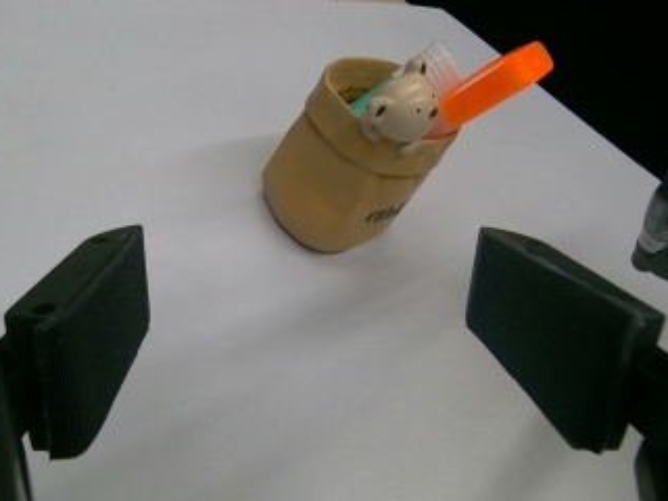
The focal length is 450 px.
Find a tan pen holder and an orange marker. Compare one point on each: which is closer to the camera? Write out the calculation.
Tan pen holder: at (343, 182), depth ≈ 21.3 cm
Orange marker: at (525, 65), depth ≈ 17.8 cm
Depths: 17.8 < 21.3
Answer: orange marker
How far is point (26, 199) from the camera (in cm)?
20.8
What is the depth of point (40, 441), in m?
0.073
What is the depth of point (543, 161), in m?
0.403
